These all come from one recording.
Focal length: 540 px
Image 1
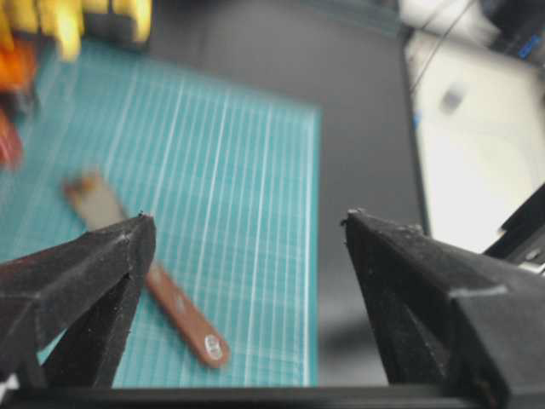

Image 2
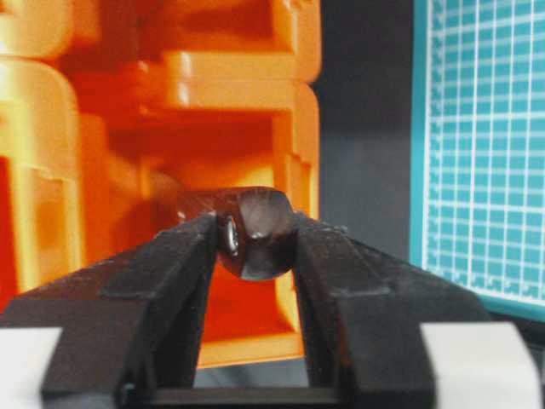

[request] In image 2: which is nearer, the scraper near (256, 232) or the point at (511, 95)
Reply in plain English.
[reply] The scraper near (256, 232) sits closer.
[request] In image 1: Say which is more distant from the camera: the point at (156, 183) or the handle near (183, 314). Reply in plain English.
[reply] The point at (156, 183) is further.
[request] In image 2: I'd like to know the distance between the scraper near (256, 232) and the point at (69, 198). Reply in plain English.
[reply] They're about 5.3 centimetres apart.
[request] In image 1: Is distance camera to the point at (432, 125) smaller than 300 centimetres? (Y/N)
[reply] Y.
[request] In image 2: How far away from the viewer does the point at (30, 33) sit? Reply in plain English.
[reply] Somewhere near 13.9 centimetres.
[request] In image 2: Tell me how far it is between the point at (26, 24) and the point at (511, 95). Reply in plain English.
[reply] About 25.5 centimetres.
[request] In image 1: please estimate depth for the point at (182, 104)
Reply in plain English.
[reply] 58.8 centimetres.
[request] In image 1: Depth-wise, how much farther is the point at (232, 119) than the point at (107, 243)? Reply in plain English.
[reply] Approximately 48.1 centimetres.
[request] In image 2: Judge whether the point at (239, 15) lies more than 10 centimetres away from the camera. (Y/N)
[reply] Y.
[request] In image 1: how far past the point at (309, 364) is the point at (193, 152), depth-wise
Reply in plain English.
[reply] By about 10.0 centimetres.
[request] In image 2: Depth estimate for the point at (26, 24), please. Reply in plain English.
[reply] About 13.8 centimetres from the camera.
